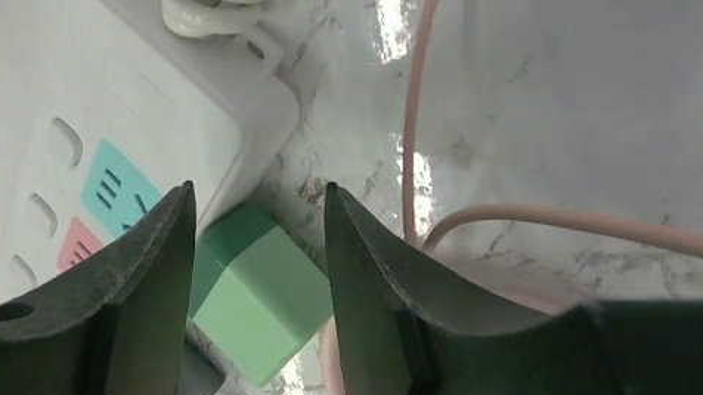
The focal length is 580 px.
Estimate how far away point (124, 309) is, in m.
0.08
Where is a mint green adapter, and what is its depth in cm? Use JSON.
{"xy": [260, 296], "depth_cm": 17.2}
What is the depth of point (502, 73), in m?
0.14
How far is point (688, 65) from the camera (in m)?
0.12
